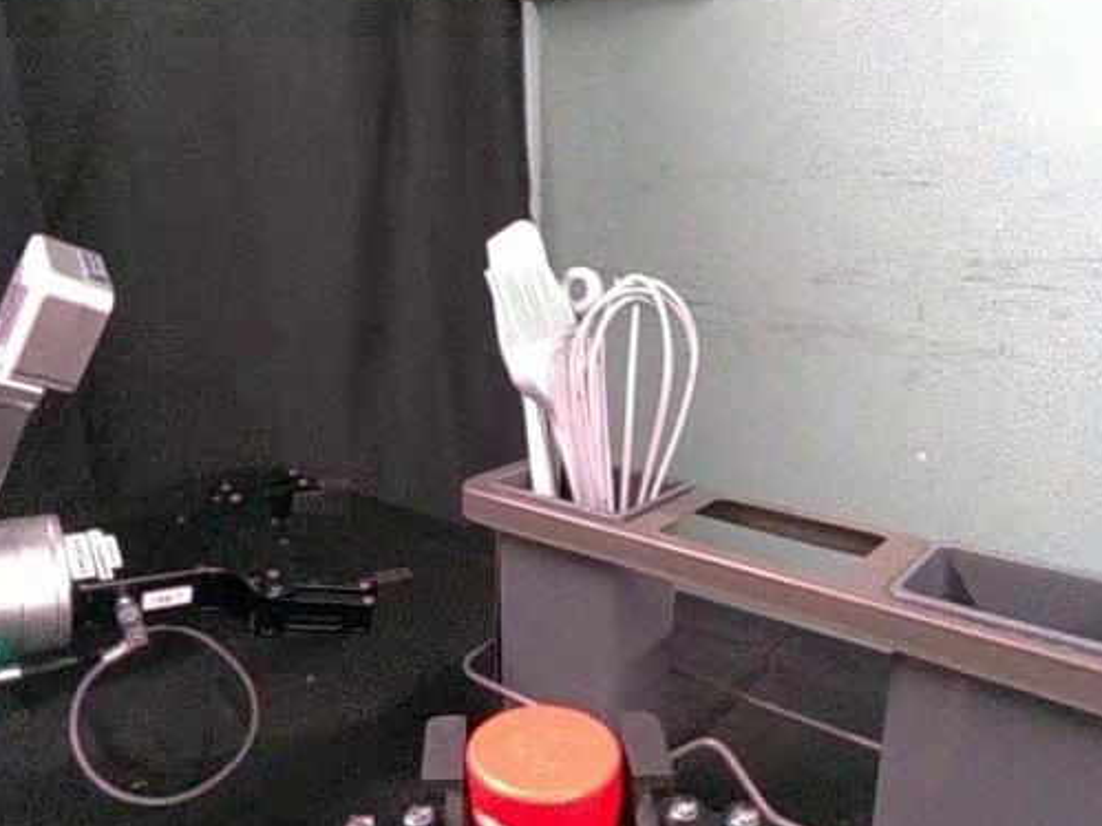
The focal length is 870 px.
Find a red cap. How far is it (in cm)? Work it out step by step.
Position in the image: (544, 805)
Edge pixels: (469, 805), (626, 805)
Apparent size = 626 - 469 = 157 px
Real size ≈ 2.6 cm
Distance from the camera = focal length * real size / apparent size = 870 * 2.6 / 157 = 14.4 cm
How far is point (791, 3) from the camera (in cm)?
76.0
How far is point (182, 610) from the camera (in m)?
0.39
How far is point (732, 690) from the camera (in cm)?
49.8
